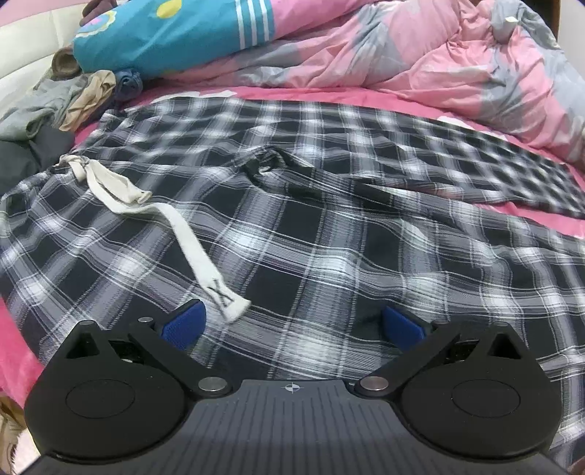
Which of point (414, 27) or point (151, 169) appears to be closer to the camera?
point (151, 169)

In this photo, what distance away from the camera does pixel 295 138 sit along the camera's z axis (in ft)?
0.987

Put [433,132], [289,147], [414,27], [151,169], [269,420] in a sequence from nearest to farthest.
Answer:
[269,420]
[151,169]
[289,147]
[433,132]
[414,27]

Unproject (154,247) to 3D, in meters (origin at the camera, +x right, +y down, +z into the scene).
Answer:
(-0.095, 0.007, 0.169)

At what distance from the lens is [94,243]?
0.545 feet

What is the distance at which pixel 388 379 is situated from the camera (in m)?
0.061

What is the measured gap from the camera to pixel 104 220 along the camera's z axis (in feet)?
0.612

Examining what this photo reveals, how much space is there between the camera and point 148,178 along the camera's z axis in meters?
0.232

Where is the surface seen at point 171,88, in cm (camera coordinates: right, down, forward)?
(-28.2, -34.3, 52.2)

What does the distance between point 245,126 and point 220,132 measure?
38 mm

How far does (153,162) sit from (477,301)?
311 millimetres

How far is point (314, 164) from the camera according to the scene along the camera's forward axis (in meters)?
0.261

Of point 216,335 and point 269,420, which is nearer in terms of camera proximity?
point 269,420

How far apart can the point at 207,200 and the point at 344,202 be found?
0.103 meters

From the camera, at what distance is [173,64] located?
46.3cm

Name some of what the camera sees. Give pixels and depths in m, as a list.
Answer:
- rumpled pink-and-grey duvet (438, 54): 0.478 m
- white drawstring (190, 240): 0.171 m
- blue pillow (176, 33): 0.402 m

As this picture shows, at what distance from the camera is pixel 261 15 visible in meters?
0.416

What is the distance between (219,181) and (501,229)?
24.9 cm
